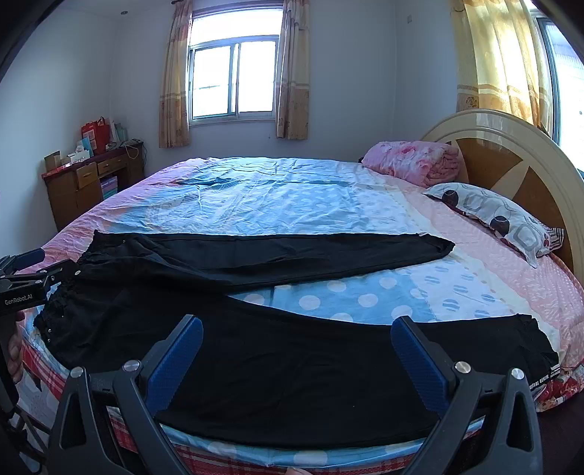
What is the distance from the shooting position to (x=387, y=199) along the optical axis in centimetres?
75.2

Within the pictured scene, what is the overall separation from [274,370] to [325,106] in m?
2.28

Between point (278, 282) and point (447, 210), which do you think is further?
point (447, 210)

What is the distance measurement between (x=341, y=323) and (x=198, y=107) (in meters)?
2.53

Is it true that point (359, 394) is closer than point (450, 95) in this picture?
Yes

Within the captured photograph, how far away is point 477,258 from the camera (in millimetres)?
393

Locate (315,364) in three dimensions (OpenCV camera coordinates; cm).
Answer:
(2.5, 13.8, 22.1)

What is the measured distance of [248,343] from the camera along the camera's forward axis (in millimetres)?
247

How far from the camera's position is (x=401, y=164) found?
1.07 m

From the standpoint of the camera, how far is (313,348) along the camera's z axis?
0.24 m

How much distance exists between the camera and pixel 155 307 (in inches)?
11.08

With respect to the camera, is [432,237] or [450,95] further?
[450,95]

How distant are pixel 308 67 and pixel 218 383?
2.35 meters

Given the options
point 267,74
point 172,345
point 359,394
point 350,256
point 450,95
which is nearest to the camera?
point 172,345

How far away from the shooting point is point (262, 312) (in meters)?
0.29

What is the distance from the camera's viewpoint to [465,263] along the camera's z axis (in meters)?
0.37

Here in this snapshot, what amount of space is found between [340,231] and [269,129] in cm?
190.9

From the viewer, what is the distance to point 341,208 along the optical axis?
2.090 feet

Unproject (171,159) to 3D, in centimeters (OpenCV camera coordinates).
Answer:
(-131.1, -86.6, 213.7)

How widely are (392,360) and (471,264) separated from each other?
12.65 inches

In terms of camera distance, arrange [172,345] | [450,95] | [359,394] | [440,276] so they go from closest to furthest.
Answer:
[172,345], [359,394], [440,276], [450,95]

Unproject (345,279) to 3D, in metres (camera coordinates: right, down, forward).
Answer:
(0.087, 0.068, 0.358)

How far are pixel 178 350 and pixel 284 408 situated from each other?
0.16 metres
